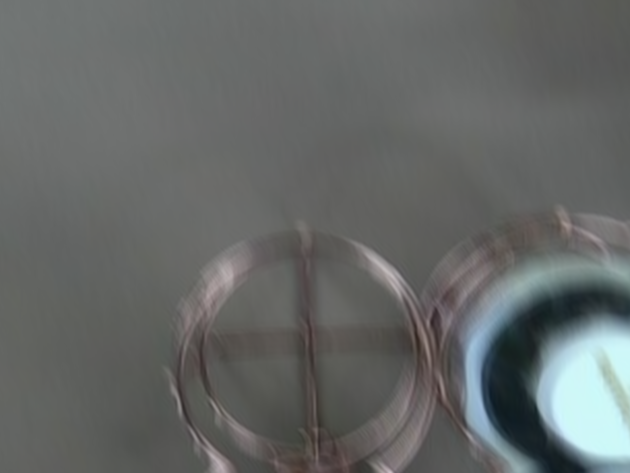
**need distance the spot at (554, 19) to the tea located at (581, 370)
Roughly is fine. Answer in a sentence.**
The distance is about 22 cm.

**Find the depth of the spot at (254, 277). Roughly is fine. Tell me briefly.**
44 cm or so.

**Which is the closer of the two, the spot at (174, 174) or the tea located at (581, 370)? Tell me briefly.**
The tea located at (581, 370), it seems.

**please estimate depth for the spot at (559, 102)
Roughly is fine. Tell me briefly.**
Roughly 44 cm.

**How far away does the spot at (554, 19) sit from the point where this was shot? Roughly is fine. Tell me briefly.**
About 44 cm from the camera.

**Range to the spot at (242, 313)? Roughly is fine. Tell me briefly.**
About 44 cm.

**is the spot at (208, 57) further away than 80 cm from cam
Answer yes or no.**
No

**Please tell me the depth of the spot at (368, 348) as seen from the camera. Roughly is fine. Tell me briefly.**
Maybe 45 cm.

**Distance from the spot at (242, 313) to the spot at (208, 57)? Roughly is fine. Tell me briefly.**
Around 12 cm, point to point.

